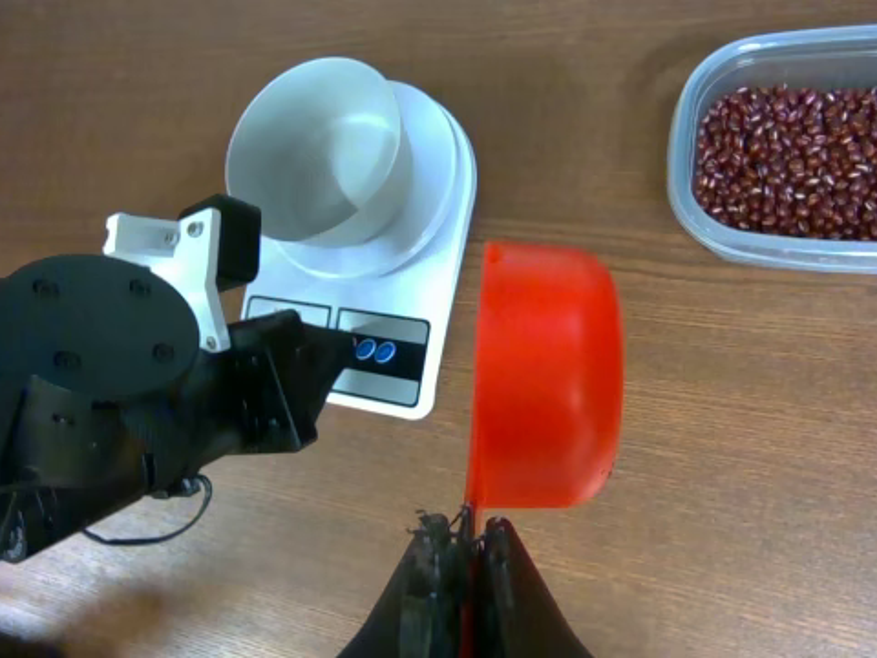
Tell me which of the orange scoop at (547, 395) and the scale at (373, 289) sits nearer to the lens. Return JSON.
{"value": "orange scoop"}
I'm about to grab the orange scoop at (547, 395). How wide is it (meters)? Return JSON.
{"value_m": 0.025}
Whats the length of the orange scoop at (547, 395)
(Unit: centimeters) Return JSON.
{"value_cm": 4.5}
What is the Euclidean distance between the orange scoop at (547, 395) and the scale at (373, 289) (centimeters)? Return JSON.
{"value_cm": 30.9}
